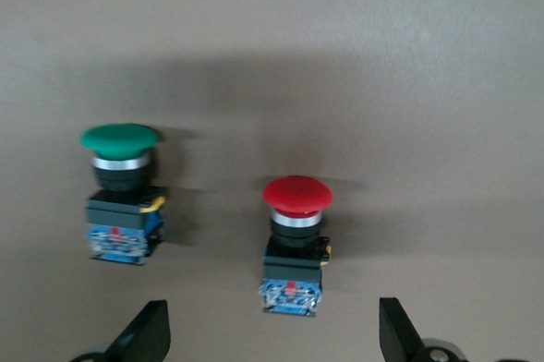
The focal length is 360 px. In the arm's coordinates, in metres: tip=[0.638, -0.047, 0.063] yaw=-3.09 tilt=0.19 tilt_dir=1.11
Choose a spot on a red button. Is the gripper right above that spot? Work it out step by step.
Red button: pixel (296, 197)
Going straight down, the gripper lands at: (285, 257)
Offset right in the picture ≈ 0.007 m
Offset up in the picture ≈ 0.036 m
Picture right, in the arm's axes = (cos(yaw), sin(yaw)) = (cos(-3.09), sin(-3.09)) = (-0.999, -0.052)
Picture up, in the arm's axes = (-sin(yaw), cos(yaw)) = (0.052, -0.999)
Move = offset right * picture right + offset up * picture up = 0.007 * (-0.999, -0.052) + 0.036 * (0.052, -0.999) = (-0.005, -0.036) m
New position = tip + move = (0.638, -0.047) + (-0.005, -0.036) = (0.633, -0.083) m
Distance to move = sqrt((-0.005)^2 + (-0.036)^2) = 0.036 m
Lined up (within 0.02 m)? 0.036 >= 0.02, so no
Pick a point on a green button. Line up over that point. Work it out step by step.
Green button: pixel (114, 141)
Going straight down, the gripper lands at: (285, 257)
Offset right in the picture ≈ -0.094 m
Offset up in the picture ≈ 0.068 m
Picture right, in the arm's axes = (cos(yaw), sin(yaw)) = (cos(-3.09), sin(-3.09)) = (-0.999, -0.052)
Picture up, in the arm's axes = (-sin(yaw), cos(yaw)) = (0.052, -0.999)
Move = offset right * picture right + offset up * picture up = -0.094 * (-0.999, -0.052) + 0.068 * (0.052, -0.999) = (0.097, -0.063) m
New position = tip + move = (0.638, -0.047) + (0.097, -0.063) = (0.735, -0.110) m
Distance to move = sqrt(0.097^2 + (-0.063)^2) = 0.116 m
Lined up before the move (within 0.02 m)? 0.116 >= 0.02, so no
